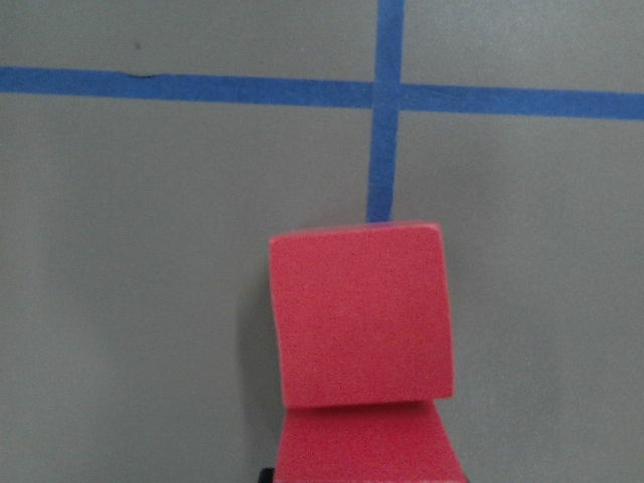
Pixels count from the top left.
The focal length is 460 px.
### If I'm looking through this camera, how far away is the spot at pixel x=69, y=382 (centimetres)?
I'd say 19.1 centimeters.

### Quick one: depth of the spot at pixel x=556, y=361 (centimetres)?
That's 18.2 centimeters.

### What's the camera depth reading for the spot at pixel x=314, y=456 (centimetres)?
Somewhere near 12.5 centimeters.

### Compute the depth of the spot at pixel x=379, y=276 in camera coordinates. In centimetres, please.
Roughly 13.3 centimeters.

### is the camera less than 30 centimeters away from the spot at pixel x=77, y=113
yep

